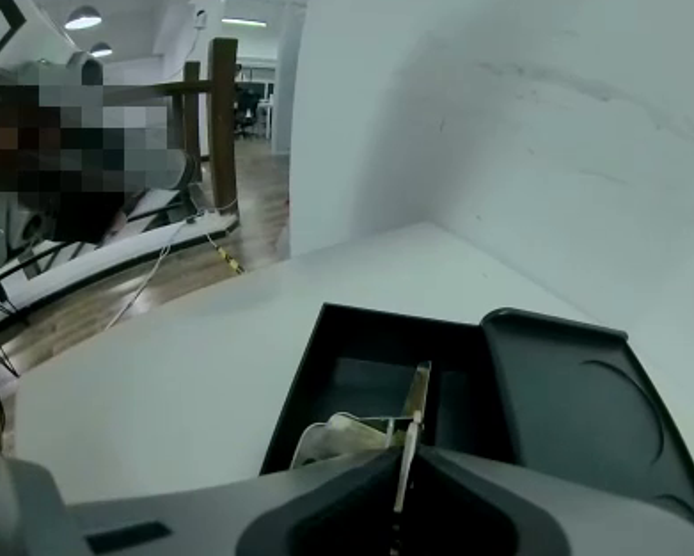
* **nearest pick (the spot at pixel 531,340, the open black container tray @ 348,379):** The spot at pixel 531,340.
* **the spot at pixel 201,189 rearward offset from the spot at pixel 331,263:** 2275 mm.
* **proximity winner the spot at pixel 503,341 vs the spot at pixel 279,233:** The spot at pixel 503,341.
